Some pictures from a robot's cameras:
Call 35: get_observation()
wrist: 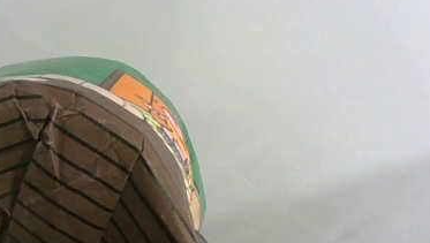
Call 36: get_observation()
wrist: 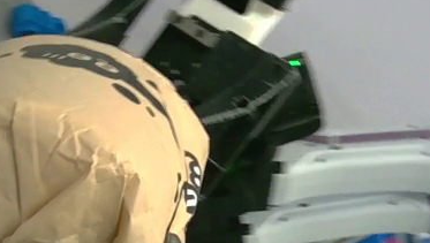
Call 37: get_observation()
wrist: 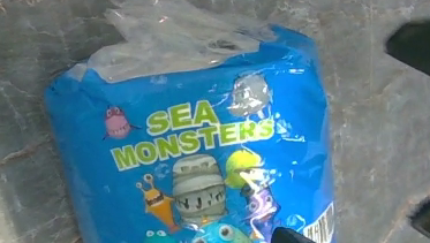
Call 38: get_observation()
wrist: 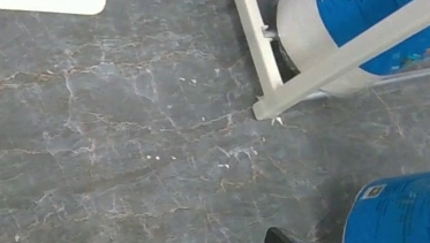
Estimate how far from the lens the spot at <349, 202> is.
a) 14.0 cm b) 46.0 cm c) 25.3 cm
b
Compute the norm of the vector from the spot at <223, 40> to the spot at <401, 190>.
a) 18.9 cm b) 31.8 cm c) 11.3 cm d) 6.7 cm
a
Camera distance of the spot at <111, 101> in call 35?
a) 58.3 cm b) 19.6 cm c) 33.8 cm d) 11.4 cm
d
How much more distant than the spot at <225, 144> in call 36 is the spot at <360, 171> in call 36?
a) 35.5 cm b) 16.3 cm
b
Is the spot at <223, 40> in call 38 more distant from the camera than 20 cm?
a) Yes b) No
a
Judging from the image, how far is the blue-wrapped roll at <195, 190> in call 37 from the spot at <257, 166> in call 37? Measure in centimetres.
2.2 cm
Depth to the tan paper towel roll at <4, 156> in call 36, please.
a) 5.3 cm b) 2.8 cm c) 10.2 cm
c
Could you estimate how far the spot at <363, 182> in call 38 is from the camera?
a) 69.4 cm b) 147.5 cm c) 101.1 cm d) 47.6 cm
d
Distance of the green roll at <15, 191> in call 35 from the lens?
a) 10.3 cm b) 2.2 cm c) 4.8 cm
a
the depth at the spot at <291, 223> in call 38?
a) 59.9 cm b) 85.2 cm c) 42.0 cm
c
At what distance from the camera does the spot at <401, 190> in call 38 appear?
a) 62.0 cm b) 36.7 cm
b
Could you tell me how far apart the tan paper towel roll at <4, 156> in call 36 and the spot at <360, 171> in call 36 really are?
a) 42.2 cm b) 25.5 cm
a
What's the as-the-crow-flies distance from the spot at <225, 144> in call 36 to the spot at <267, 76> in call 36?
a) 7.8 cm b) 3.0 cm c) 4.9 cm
c
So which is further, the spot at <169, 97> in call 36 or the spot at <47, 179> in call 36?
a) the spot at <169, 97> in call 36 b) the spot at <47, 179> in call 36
a
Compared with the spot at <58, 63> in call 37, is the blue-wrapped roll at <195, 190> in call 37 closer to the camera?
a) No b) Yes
b
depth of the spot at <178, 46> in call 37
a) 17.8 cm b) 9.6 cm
a
